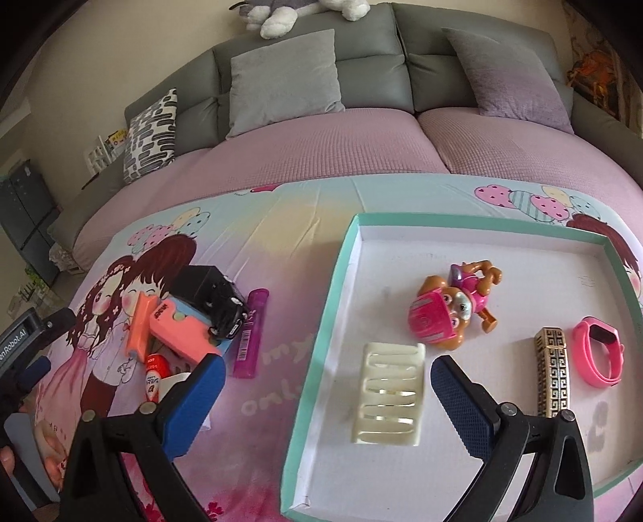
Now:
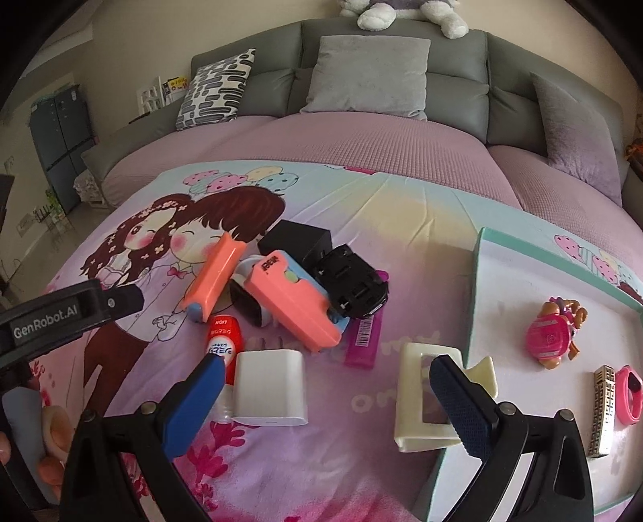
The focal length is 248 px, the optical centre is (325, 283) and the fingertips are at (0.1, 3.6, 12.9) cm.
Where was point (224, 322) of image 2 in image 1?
[153, 359]
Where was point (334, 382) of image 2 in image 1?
[230, 392]
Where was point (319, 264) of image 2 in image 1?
[209, 297]
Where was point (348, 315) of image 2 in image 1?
[221, 337]
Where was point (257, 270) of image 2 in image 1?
[152, 319]
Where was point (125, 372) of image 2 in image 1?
[107, 412]
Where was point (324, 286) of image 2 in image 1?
[209, 317]
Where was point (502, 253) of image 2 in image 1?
[390, 233]
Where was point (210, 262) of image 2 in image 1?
[135, 316]
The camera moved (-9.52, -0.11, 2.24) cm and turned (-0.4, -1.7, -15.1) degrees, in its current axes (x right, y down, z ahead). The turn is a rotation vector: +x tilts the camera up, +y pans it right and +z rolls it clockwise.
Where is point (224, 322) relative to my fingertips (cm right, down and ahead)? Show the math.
Match in image 1: (153, 359)
Lens distortion: too large to triangulate
Estimated depth ≈ 16.2 cm
Right of the camera ≈ -7.1 cm
Down from the camera ≈ 2.7 cm
Offset = (right, down, depth) − fingertips = (-7.1, 2.7, 16.2) − (0.1, 3.6, 12.9) = (-7.2, -0.9, 3.3) cm
Between the fingers? no
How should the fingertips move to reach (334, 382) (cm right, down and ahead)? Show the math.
Match in image 1: (230, 392)
Lens distortion: too large to triangulate
Estimated depth ≈ 14.9 cm
Right of the camera ≈ 0.6 cm
Down from the camera ≈ 6.3 cm
Offset = (right, down, depth) − fingertips = (0.6, 6.3, 14.9) − (0.1, 3.6, 12.9) = (0.5, 2.7, 2.0) cm
Between the fingers? no
